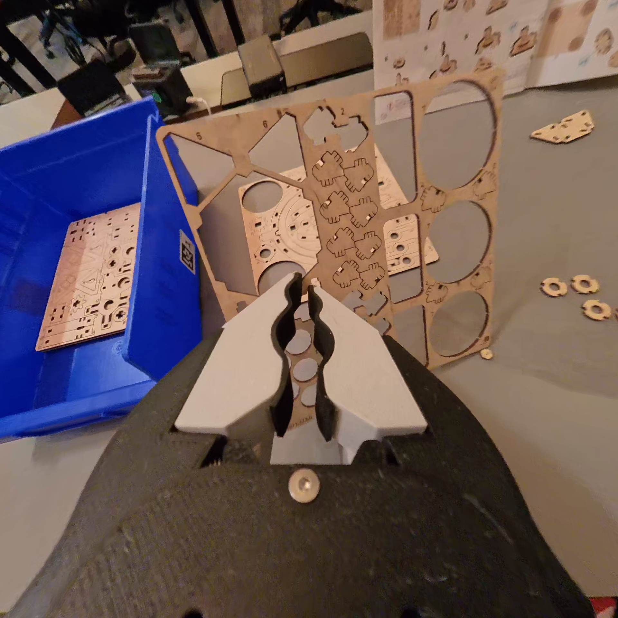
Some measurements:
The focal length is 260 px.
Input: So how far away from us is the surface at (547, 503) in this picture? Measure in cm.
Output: Around 16.8 cm.
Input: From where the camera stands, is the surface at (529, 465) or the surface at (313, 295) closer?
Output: The surface at (313, 295) is closest.
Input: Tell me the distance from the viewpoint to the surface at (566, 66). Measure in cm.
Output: I'd say 28.6 cm.
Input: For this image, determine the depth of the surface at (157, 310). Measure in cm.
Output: It's about 18.9 cm away.
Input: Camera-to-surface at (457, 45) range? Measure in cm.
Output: It's 28.6 cm away.
